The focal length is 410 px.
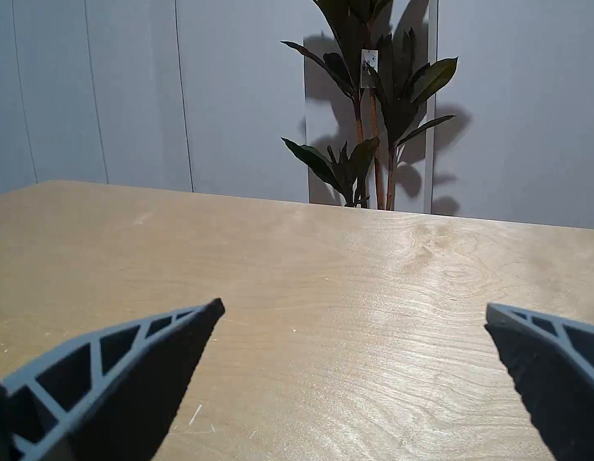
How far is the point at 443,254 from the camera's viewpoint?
43.7 centimetres

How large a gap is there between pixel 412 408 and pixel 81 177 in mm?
2259

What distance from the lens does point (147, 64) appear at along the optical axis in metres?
1.902

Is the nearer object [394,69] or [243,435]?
[243,435]

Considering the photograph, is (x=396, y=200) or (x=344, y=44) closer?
(x=344, y=44)

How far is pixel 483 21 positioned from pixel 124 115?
5.731ft

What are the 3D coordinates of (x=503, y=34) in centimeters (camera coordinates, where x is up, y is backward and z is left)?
(73.7, -134.5, -76.4)

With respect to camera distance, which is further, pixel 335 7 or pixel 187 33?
pixel 187 33

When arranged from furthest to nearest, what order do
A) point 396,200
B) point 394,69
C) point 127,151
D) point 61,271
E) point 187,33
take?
point 127,151 > point 187,33 > point 396,200 > point 394,69 > point 61,271

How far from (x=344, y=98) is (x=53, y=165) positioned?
145.1 centimetres

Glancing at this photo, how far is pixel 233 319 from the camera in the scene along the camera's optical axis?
35.7 cm

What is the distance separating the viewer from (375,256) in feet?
1.471

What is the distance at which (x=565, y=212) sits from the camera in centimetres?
144.8

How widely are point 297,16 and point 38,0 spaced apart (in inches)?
47.55

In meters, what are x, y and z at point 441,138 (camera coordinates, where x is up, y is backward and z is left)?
(0.378, -1.587, -0.590)

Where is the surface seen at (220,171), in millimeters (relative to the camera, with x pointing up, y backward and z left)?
(305, -2153, 413)

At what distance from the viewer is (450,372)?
0.267 m

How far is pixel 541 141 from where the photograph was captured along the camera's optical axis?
140.7 cm

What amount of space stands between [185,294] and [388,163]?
121.0 centimetres

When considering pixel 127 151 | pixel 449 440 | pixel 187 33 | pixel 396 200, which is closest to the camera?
pixel 449 440

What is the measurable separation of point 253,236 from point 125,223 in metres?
0.213

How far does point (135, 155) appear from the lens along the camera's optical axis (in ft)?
6.961

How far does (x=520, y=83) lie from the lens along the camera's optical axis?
54.01 inches
